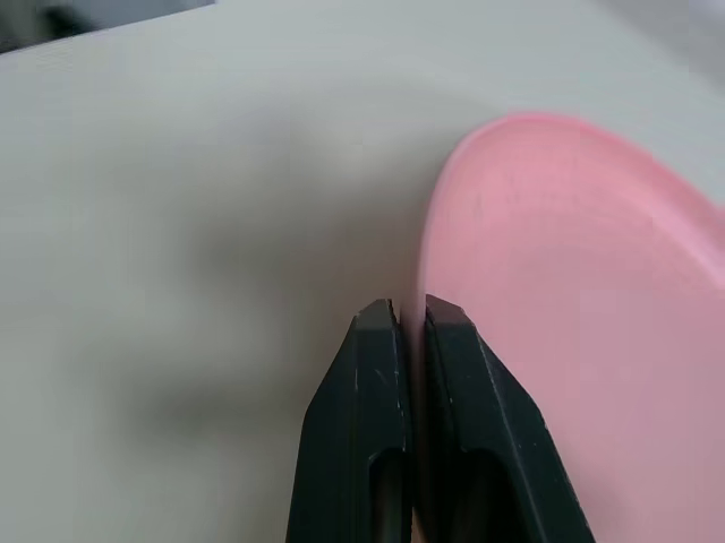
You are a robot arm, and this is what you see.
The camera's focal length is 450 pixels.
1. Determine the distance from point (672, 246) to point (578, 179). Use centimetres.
5.8 cm
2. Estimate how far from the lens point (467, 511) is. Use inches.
2.5 in
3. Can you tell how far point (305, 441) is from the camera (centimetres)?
6.2 cm
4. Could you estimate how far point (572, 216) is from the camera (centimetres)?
17.7 cm
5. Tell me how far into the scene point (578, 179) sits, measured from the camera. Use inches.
7.2 in
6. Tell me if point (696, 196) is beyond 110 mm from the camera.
Yes
